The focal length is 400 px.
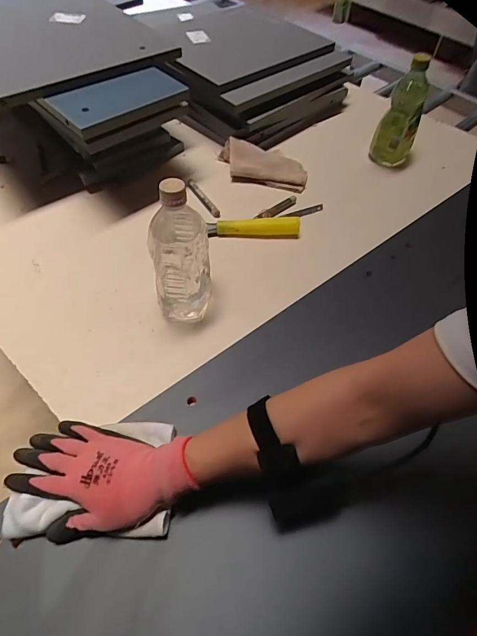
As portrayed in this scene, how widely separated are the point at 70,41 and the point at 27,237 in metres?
0.47

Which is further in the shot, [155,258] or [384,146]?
[384,146]

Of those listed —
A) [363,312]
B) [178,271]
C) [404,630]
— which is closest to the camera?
[404,630]

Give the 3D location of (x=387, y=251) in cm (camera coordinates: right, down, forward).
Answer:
(25.1, -11.2, 66.6)

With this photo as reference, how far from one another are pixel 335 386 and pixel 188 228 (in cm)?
30.4

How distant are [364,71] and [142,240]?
2378 millimetres

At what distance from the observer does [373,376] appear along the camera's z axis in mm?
331

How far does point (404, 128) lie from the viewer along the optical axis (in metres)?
0.78

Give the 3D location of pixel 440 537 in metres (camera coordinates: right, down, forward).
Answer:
(0.205, 0.222, 0.401)

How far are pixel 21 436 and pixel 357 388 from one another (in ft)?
3.84

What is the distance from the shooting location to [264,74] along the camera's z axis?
82.1 centimetres

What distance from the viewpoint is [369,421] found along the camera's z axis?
0.32 metres

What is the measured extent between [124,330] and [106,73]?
0.44 meters

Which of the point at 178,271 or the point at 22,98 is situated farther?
the point at 22,98

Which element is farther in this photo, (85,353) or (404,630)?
(85,353)

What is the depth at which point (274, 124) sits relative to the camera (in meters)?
0.86

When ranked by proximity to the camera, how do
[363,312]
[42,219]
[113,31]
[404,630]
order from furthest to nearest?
[113,31] > [42,219] > [363,312] > [404,630]

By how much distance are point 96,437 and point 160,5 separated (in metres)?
1.36

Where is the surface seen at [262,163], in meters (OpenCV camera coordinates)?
(0.047, -0.300, 0.769)

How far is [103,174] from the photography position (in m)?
0.74

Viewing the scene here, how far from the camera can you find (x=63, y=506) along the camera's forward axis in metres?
0.39

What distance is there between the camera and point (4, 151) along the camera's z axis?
0.80 metres

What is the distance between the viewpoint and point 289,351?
53.6cm
